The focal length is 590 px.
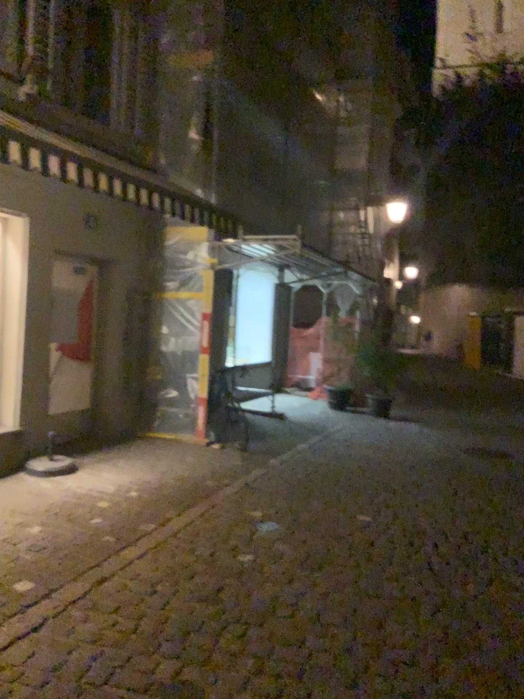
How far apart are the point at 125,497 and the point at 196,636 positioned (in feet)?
7.21

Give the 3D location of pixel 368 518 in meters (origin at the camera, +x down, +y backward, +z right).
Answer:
(1.42, -4.72, 0.86)

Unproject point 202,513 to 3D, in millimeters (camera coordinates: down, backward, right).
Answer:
(1372, -4699, -472)

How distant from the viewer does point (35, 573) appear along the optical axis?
11.5 ft

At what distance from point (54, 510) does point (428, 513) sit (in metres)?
2.99

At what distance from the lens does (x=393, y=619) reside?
3150mm

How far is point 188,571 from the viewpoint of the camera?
3664 mm

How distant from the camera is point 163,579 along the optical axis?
3.55 meters

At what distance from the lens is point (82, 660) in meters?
2.72

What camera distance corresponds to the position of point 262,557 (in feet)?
12.8

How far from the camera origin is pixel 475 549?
4137 millimetres

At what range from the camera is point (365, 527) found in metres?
4.55

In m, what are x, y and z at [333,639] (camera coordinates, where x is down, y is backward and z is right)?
(1.48, -2.93, 0.36)

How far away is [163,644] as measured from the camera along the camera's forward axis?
9.40 feet
